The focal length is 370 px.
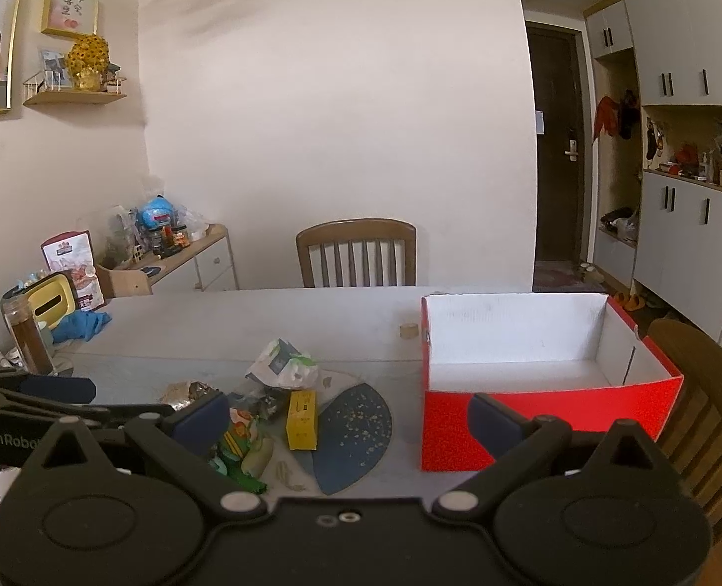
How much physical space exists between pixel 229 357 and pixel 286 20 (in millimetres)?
1295

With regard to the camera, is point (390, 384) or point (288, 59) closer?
point (390, 384)

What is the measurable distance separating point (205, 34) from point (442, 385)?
1.564 m

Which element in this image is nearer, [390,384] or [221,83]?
[390,384]

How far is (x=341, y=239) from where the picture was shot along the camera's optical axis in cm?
139.8

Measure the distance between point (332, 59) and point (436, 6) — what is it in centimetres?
46.6

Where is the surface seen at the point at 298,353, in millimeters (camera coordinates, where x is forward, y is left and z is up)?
(473, 82, -78)

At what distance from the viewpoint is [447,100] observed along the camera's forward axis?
1.236m

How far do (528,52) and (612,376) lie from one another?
4.290 ft

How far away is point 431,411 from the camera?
310 millimetres

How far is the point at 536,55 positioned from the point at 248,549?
3371 mm

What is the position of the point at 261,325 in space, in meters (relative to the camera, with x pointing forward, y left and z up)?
(0.693, 0.190, -0.062)

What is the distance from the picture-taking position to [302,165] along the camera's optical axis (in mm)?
1371

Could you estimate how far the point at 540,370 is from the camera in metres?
0.481

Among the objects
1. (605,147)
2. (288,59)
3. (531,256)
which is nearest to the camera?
(288,59)

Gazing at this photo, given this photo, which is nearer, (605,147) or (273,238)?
(273,238)

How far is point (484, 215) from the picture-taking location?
1.402 metres

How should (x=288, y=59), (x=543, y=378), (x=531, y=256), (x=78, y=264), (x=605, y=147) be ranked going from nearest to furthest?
(x=543, y=378)
(x=78, y=264)
(x=288, y=59)
(x=531, y=256)
(x=605, y=147)

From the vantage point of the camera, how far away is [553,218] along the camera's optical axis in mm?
2823

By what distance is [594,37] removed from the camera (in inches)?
78.11

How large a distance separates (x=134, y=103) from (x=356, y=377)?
1.516 metres

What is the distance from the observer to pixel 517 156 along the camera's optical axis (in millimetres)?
1296

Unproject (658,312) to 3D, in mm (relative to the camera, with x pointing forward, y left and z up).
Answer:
(1958, -2072, -103)
